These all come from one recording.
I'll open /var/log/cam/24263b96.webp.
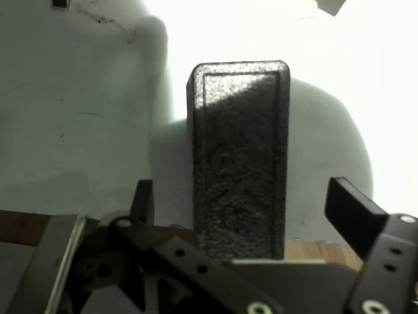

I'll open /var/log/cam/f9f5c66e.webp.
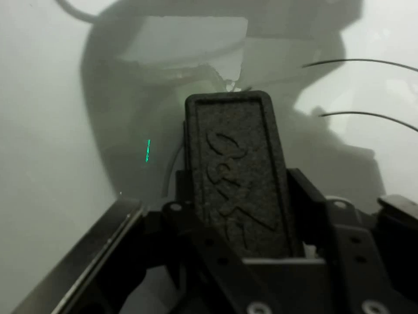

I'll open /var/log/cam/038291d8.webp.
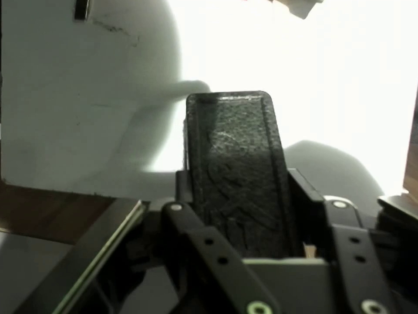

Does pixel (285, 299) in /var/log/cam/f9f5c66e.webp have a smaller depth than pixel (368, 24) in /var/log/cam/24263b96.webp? yes
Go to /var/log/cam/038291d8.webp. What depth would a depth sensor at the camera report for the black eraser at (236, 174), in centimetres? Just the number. 15.8
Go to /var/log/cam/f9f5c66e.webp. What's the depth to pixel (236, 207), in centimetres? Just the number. 14.7
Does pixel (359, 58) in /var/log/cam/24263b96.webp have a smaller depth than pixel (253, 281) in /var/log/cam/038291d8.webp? no
